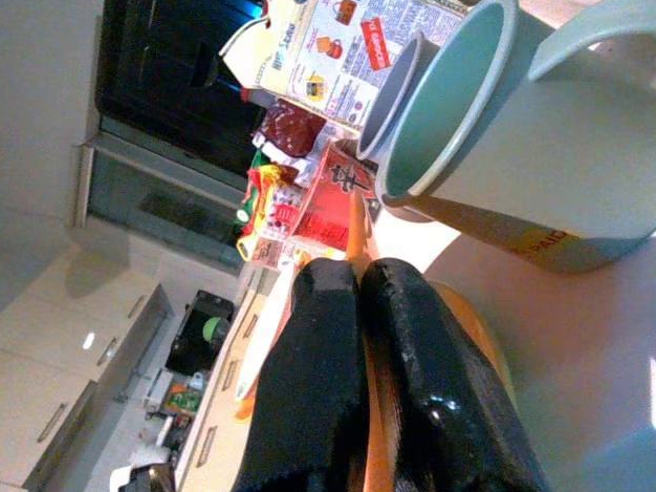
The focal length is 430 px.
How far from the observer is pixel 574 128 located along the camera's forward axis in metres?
0.13

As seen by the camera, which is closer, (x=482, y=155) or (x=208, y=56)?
(x=482, y=155)

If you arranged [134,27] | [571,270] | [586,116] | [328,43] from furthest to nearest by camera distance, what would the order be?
[134,27], [328,43], [571,270], [586,116]

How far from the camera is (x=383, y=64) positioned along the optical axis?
37.8 centimetres

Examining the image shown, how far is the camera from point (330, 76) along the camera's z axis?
1.278 ft

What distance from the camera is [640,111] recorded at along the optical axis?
132 mm

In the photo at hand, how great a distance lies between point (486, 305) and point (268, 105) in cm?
47.3

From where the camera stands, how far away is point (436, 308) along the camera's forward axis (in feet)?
0.24

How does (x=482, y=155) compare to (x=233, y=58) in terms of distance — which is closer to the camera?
(x=482, y=155)

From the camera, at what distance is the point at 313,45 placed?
0.38 meters

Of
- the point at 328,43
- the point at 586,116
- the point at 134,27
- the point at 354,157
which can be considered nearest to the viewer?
the point at 586,116

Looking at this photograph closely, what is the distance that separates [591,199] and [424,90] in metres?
0.09

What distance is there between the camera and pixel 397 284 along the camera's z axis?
79 millimetres

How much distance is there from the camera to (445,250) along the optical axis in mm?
271

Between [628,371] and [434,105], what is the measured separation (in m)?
0.12

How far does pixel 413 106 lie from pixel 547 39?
0.242 ft

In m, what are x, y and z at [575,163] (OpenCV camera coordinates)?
(0.078, -0.026, 0.132)

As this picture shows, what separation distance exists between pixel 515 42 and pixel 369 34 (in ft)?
0.91

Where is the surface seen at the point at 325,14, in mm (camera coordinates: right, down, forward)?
(-3, -202, 362)

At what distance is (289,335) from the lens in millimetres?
68

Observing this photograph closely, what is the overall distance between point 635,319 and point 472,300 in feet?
0.29

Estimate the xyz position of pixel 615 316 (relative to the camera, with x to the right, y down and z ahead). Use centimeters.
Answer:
(9.6, 2.3, 14.1)

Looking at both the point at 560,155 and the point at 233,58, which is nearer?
the point at 560,155
